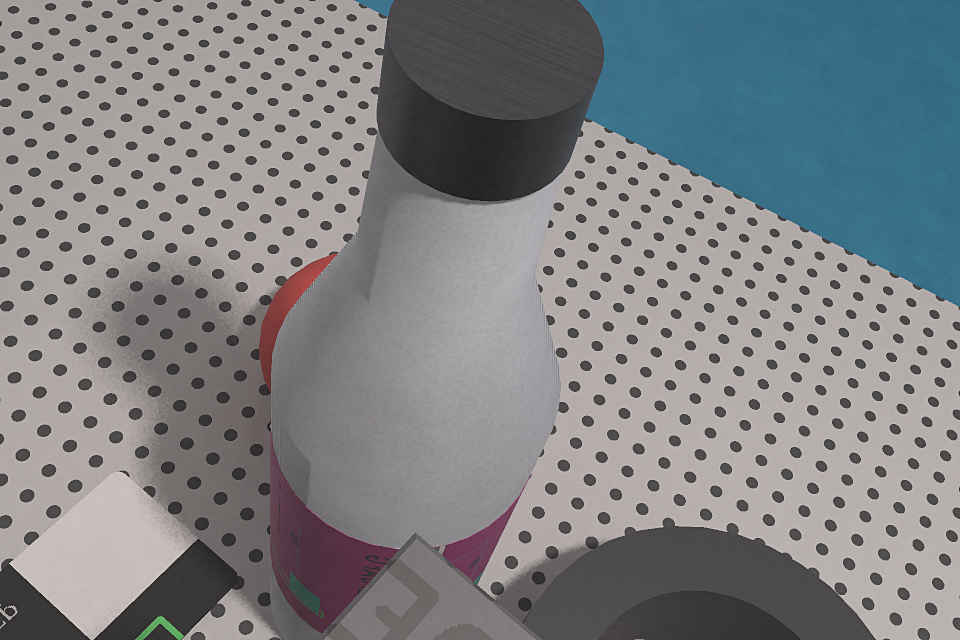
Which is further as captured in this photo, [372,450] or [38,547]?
[38,547]

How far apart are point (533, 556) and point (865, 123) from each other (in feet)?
4.66

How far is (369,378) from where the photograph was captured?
0.20 m

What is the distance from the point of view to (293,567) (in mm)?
270

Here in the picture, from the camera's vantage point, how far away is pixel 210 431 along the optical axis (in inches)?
14.23

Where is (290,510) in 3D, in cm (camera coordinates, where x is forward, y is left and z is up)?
(24.3, 4.2, -4.2)

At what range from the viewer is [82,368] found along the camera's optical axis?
366 mm

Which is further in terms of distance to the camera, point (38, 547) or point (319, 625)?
point (38, 547)

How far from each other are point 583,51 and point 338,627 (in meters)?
0.08

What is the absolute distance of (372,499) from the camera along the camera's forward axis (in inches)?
8.32

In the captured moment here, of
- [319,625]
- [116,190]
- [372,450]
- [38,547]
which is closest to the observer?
[372,450]

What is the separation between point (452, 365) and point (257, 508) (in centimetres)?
18.1

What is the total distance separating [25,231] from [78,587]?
134 millimetres

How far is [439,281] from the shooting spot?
0.567ft

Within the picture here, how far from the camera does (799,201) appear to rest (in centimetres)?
151.1

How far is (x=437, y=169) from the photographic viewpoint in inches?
5.99

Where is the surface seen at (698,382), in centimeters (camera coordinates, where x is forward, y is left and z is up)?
(40.3, -8.0, -2.3)
